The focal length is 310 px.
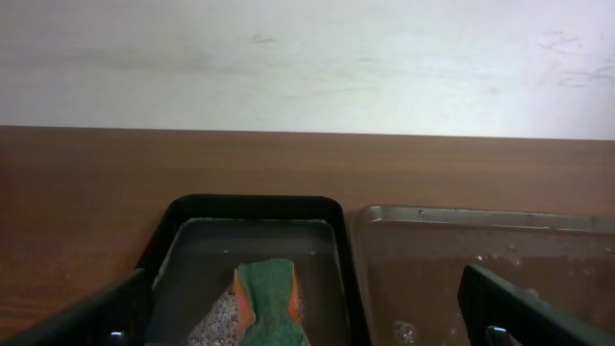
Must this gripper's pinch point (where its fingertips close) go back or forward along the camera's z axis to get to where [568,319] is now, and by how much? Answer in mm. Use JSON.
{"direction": "back", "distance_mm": 33}

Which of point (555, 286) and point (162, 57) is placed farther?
point (162, 57)

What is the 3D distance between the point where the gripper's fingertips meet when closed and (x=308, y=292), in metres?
0.208

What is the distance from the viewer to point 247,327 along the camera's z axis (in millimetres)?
236

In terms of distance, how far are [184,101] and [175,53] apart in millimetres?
86

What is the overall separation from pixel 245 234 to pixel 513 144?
57.5cm

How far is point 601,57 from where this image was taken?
583mm

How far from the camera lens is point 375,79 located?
1.909 ft

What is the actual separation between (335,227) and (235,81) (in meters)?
0.353

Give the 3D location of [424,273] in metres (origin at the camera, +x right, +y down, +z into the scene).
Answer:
(0.119, 0.103, 0.320)

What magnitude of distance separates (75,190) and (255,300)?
33.0cm

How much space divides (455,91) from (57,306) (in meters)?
0.664

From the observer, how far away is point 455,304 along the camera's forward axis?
0.949 ft

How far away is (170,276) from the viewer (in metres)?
0.296

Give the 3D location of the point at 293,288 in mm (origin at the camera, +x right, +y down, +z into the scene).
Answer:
(-13, 98, 266)

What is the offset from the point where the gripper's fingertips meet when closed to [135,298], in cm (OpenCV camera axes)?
(-4.8, 0.1, -0.9)

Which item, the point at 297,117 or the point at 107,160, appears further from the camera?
the point at 297,117

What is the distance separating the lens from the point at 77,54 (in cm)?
53.6

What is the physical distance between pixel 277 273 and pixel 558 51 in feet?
2.153

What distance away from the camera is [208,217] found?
365mm

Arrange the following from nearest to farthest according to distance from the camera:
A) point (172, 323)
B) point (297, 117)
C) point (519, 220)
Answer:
point (172, 323)
point (519, 220)
point (297, 117)

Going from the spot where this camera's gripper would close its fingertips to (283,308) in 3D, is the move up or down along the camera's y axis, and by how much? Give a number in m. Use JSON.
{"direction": "down", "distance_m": 0.073}

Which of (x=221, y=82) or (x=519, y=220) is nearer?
(x=519, y=220)

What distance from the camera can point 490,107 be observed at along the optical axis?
62.2 centimetres

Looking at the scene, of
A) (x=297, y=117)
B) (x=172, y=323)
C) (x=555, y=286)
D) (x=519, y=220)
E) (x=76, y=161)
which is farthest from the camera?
(x=297, y=117)

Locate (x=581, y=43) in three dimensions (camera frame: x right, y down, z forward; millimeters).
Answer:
(501, -239, 568)

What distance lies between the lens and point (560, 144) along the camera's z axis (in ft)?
2.102
